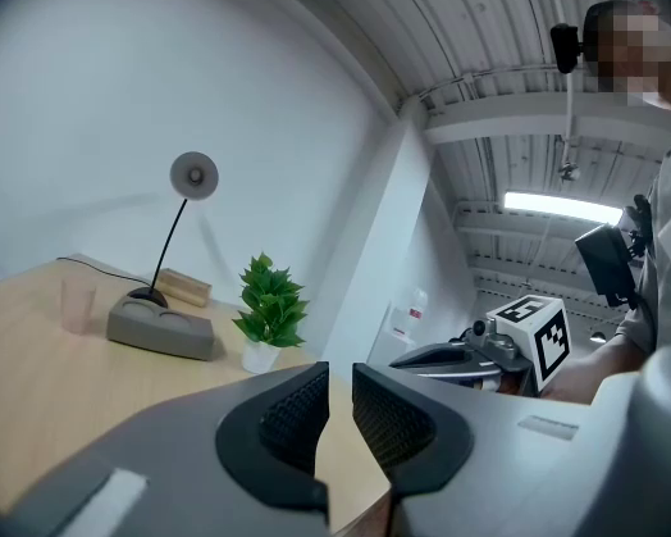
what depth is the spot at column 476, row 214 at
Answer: 259.6 centimeters, roughly.
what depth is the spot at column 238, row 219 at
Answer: 88.0 centimeters, roughly.
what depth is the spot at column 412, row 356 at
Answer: 18.1 centimeters, roughly.
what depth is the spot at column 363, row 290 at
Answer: 122.2 centimeters, roughly.
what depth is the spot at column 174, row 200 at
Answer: 67.0 centimeters, roughly.
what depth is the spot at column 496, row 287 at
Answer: 379.1 centimeters, roughly.
